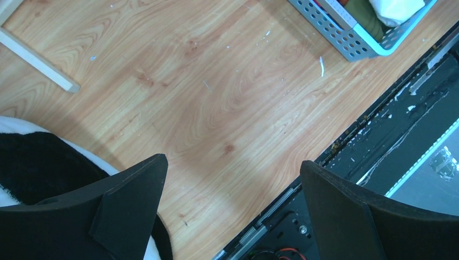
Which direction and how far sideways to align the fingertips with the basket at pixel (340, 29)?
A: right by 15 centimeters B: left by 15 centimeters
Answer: A
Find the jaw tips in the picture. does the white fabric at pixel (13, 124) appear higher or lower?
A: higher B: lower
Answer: A
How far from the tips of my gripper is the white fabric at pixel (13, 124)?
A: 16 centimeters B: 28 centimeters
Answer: B
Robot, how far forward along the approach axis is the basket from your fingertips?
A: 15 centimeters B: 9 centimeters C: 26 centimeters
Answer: C
